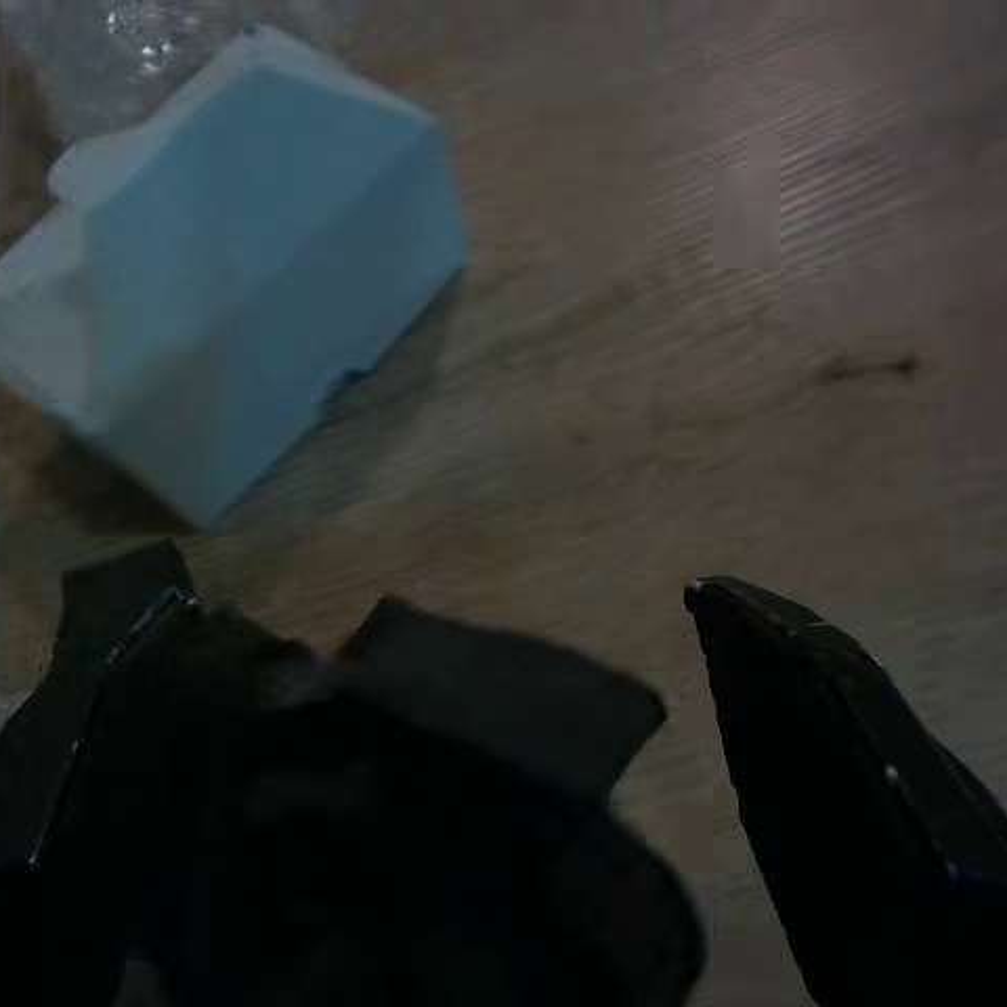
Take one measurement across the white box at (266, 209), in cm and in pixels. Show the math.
Actual size: about 9.7 cm
Endpoints: (66, 421), (380, 89)
Size in pixels = sqrt((380 - 66)^2 + (421 - 89)^2) = 457 px
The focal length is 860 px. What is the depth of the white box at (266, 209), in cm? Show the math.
Distance from the camera = focal length * actual size / size in pixels = 860 * 9.7 / 457 = 18.3 cm
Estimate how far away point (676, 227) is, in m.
0.202
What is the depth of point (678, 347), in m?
0.188
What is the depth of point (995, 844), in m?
0.064
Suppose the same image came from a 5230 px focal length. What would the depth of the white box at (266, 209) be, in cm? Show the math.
Distance from the camera = focal length * actual size / size in pixels = 5230 * 9.7 / 457 = 111.0 cm
